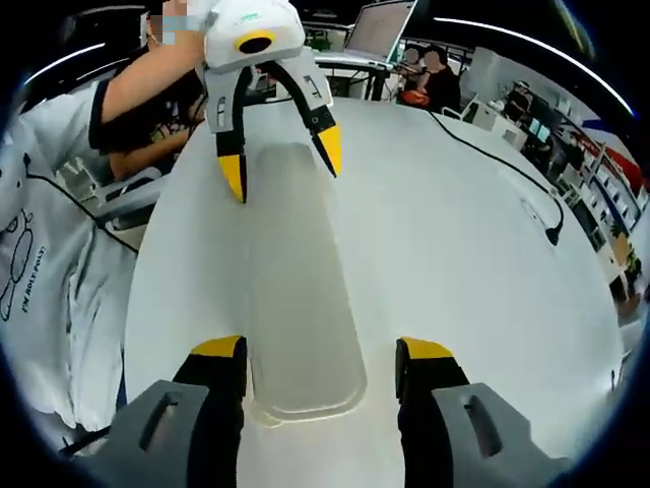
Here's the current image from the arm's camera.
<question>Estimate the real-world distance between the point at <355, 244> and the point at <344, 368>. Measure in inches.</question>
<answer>4.0 in.</answer>
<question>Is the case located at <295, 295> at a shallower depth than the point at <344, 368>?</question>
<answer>No.</answer>
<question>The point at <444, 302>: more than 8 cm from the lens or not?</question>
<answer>Yes.</answer>
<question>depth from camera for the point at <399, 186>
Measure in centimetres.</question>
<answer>23.3 cm.</answer>
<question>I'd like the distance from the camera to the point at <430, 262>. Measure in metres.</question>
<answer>0.168 m.</answer>
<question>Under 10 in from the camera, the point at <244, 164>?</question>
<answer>Yes.</answer>
